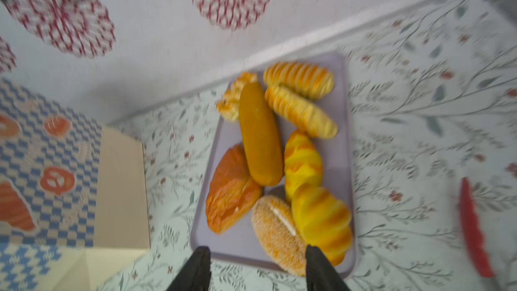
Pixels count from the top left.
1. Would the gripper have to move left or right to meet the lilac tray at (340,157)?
right
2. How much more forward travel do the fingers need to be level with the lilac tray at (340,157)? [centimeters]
22.0 centimetres
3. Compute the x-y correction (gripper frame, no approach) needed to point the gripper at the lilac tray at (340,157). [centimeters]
right 13.3 centimetres, then down 8.6 centimetres
